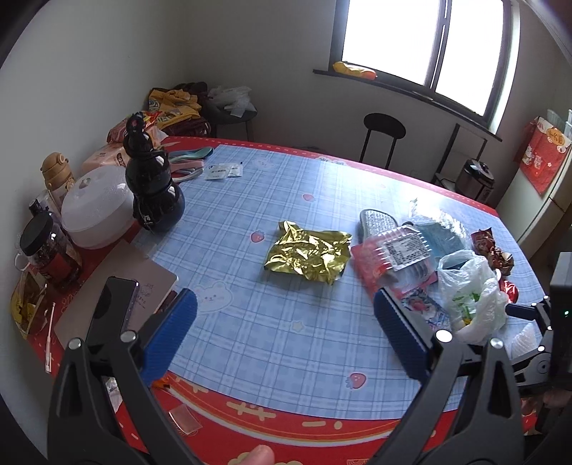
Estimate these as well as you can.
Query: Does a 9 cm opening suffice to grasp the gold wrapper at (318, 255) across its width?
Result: No.
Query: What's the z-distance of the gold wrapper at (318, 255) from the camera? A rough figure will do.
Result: 36 cm.
